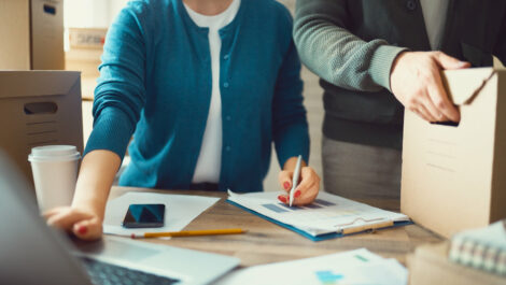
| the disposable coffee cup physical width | 0.077 m |
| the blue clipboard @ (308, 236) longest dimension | 0.300 m |
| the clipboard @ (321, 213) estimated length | 0.323 m |
